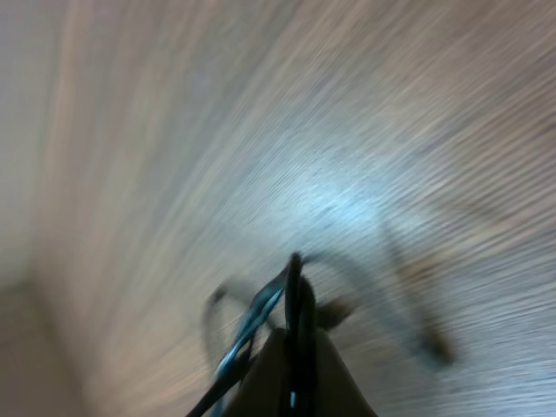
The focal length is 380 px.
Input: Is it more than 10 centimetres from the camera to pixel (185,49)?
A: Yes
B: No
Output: A
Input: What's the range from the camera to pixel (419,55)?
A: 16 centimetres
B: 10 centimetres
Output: A
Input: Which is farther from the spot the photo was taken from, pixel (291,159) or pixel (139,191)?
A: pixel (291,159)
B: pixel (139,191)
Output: B
